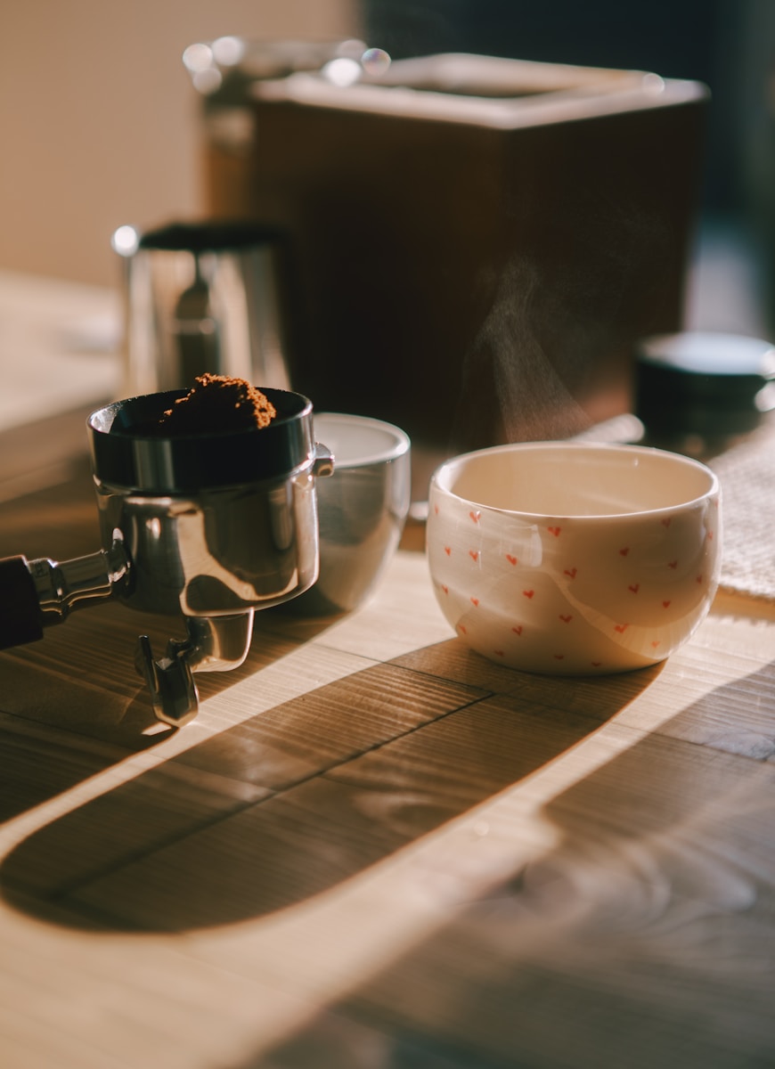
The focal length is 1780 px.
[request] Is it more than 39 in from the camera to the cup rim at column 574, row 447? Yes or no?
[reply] No.
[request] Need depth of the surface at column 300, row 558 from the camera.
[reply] Approx. 51.7 cm.
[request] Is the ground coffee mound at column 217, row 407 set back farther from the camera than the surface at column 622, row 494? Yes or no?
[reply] No.
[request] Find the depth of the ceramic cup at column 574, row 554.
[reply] Approx. 52.5 cm.
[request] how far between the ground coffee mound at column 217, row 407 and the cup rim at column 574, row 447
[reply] Approx. 14.2 cm.
